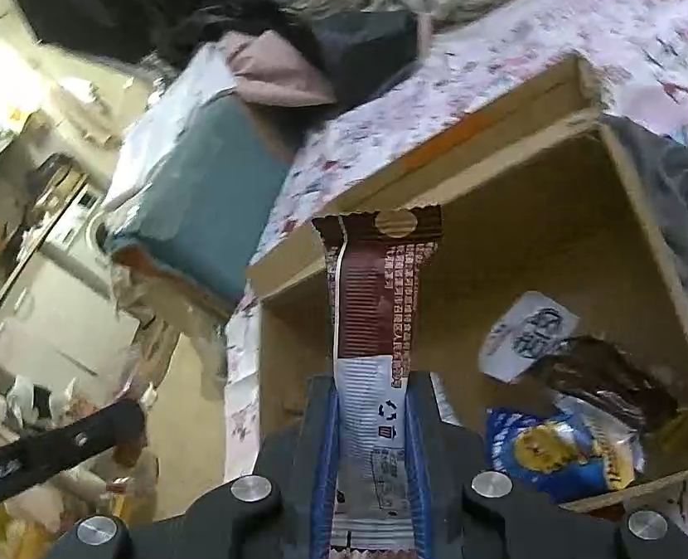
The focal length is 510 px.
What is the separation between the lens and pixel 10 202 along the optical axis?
2835mm

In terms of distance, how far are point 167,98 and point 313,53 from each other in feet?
1.21

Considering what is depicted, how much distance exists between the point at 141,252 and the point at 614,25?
67.9 centimetres

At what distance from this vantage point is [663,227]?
11.48 inches

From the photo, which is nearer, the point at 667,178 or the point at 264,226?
the point at 667,178

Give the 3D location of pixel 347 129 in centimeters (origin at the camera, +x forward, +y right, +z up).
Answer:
(91.8, 0.5, 27.6)

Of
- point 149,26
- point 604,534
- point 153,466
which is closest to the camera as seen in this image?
point 604,534

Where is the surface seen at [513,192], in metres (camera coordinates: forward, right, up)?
(0.286, 0.099, 0.051)

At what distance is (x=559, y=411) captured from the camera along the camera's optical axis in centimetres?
29.7

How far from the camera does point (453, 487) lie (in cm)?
7.9

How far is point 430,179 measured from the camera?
18.83 inches

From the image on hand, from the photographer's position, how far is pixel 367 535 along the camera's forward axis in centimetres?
10.9

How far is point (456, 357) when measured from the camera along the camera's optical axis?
1.220 ft

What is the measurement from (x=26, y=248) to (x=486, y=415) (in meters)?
2.94

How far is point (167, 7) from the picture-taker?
3.544 feet

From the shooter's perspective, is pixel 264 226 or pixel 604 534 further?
pixel 264 226

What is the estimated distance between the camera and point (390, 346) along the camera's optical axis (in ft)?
0.38

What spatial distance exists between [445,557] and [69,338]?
2856 millimetres

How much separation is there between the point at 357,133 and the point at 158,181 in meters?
0.35

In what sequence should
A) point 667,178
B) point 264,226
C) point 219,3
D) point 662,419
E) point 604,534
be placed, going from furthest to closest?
point 219,3
point 264,226
point 667,178
point 662,419
point 604,534

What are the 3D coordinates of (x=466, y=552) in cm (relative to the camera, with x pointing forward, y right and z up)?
(6.6, 1.8, -4.1)

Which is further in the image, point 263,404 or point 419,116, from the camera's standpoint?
point 419,116

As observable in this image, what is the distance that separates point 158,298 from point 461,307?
818 mm
